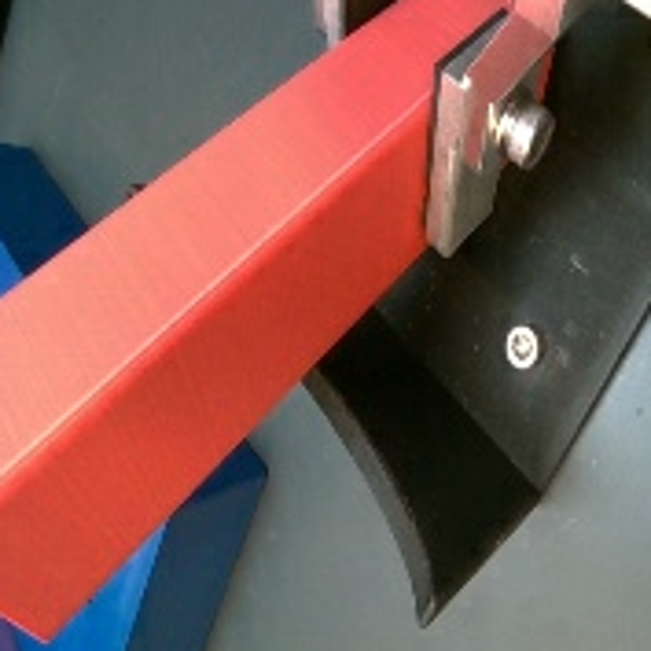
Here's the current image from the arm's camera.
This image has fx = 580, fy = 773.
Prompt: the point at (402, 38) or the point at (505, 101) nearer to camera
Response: point at (505, 101)

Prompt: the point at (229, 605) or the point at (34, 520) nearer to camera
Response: point at (34, 520)

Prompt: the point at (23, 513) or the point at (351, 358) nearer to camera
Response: point at (23, 513)

